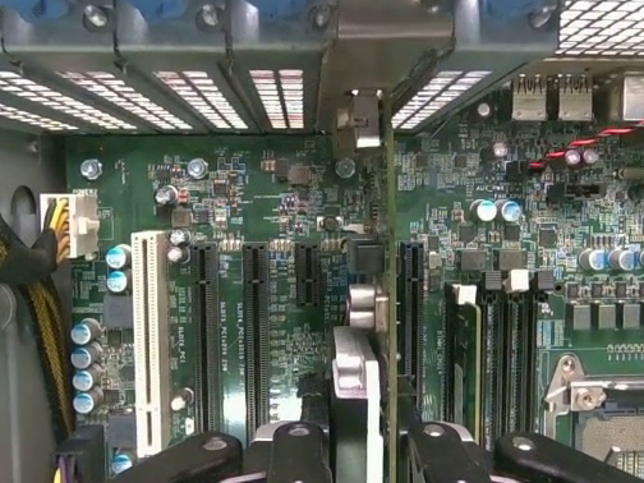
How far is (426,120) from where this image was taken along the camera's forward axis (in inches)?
6.82

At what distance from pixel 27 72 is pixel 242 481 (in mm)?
95

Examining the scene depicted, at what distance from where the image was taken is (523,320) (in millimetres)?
203

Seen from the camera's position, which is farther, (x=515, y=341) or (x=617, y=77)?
(x=515, y=341)

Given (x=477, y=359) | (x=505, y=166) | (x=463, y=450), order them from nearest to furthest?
(x=463, y=450)
(x=477, y=359)
(x=505, y=166)

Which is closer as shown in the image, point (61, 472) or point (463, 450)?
point (463, 450)

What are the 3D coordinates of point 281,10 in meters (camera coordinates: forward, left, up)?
(0.087, 0.007, 0.041)

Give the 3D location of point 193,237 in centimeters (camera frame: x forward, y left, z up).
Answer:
(20.2, 5.1, 0.2)

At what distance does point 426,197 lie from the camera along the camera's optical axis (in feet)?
0.667

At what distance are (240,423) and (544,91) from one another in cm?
17.7

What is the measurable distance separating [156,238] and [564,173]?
16.3 cm

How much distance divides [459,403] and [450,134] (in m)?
0.107

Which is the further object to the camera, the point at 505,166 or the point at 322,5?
the point at 505,166

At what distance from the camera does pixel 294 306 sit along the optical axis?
205 millimetres

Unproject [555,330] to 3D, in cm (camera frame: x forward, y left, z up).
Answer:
(20.8, -9.7, -3.7)

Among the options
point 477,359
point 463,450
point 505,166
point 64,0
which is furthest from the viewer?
point 505,166

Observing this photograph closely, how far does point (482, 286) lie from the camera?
0.624 ft

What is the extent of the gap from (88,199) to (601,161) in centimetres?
20.5

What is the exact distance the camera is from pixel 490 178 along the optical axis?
0.668 ft

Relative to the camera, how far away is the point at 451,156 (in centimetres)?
20.3

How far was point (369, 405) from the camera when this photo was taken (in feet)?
0.415

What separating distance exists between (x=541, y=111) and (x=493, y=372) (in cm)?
10.5

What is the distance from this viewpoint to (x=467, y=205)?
0.204m
